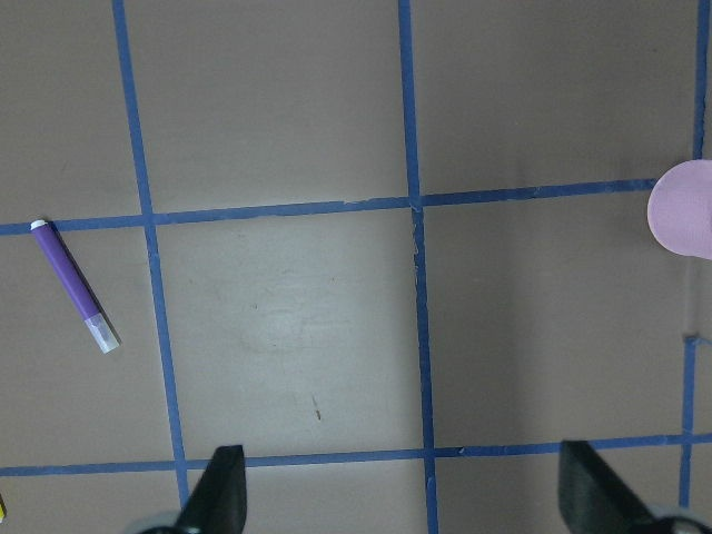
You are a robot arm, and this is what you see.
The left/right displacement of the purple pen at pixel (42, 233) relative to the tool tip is three hundred millimetres to the left.
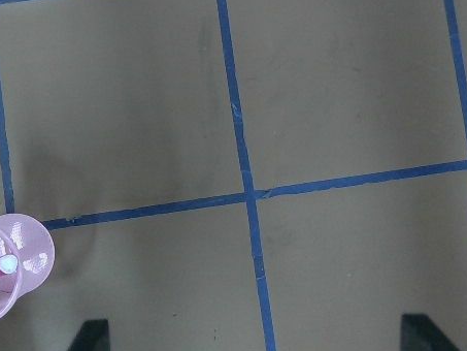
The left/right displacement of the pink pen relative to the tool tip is one hundred eighty-one millimetres to the left.
